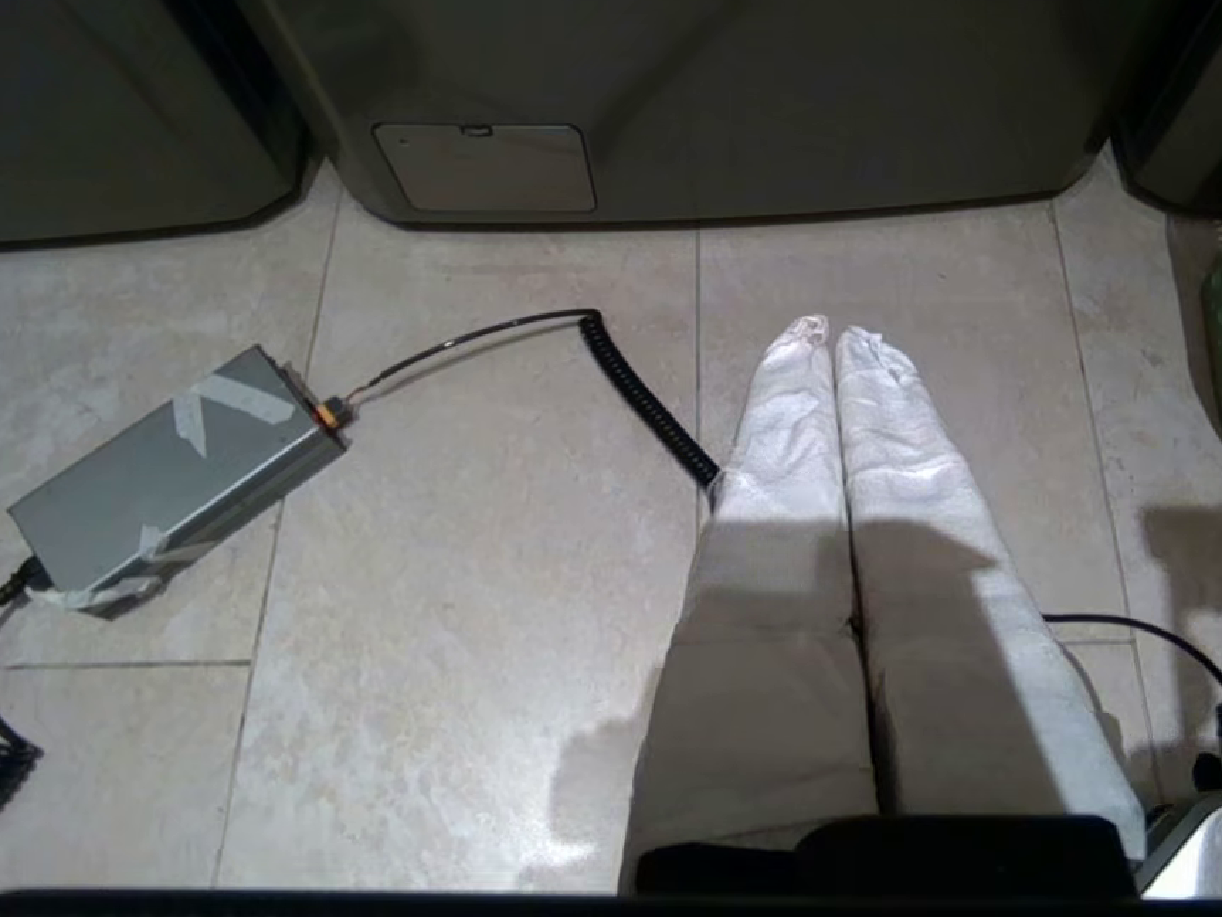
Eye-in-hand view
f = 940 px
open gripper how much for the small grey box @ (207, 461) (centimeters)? 11.1 centimeters.
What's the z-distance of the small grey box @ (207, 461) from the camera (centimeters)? 69.8 centimeters.
